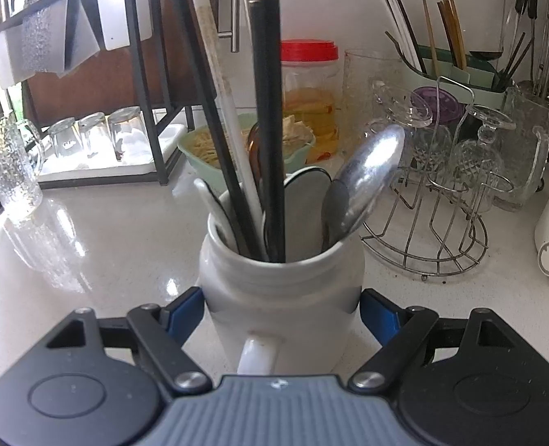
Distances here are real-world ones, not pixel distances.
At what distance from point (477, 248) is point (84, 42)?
543 mm

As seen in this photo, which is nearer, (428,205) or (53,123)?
(428,205)

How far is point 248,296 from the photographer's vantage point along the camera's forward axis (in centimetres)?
10.7

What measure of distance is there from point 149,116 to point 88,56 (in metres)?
0.136

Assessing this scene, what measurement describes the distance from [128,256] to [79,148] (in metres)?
0.284

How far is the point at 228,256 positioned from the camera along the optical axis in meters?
0.104

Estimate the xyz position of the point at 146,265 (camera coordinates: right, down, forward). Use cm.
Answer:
(-12.8, 4.3, 28.2)

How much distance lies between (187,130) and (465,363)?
51.3 centimetres

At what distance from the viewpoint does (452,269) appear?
261 millimetres

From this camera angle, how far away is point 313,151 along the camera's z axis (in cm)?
41.7

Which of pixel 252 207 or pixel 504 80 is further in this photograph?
pixel 504 80

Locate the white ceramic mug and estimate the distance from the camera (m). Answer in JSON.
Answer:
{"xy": [281, 294], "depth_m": 0.105}

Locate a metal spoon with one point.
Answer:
[365,180]

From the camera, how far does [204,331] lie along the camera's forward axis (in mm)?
224

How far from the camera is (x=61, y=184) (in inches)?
15.88

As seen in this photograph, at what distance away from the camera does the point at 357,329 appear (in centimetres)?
22.1

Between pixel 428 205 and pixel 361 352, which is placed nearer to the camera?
pixel 361 352

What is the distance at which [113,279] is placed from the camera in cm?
26.8

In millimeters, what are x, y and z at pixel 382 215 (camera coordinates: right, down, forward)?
(122, -9, 327)
